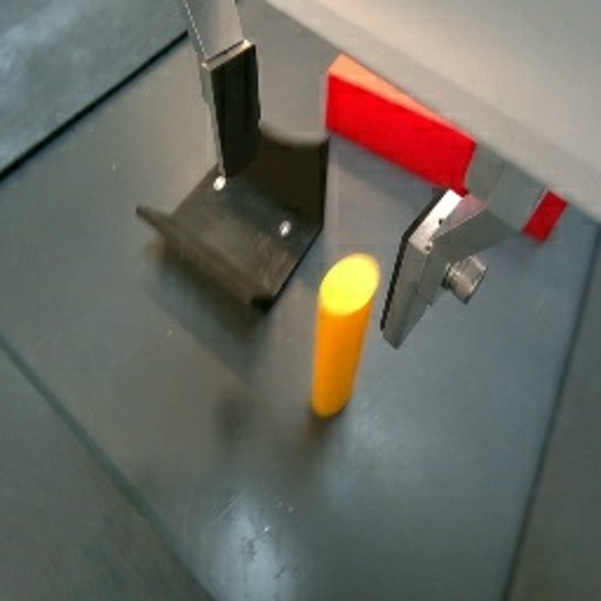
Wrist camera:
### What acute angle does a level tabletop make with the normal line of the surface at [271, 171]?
3°

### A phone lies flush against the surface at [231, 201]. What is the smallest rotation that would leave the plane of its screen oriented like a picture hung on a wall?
88°

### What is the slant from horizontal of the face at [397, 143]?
90°

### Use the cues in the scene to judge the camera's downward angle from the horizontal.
56°

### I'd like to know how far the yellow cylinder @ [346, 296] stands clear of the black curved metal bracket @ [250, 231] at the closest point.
58 millimetres

